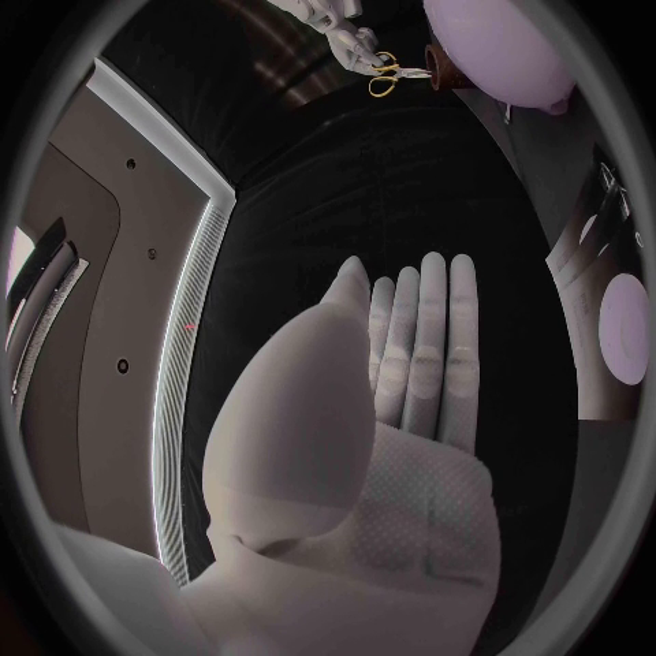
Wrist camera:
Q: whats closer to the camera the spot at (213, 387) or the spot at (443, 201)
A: The spot at (443, 201)
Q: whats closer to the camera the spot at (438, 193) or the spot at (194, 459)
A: The spot at (438, 193)
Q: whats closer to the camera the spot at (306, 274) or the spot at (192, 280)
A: The spot at (306, 274)
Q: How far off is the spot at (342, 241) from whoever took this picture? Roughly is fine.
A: 0.71 m
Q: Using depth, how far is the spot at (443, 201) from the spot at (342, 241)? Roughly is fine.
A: 0.41 m
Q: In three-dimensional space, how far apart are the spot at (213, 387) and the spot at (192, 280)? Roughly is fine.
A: 0.66 m
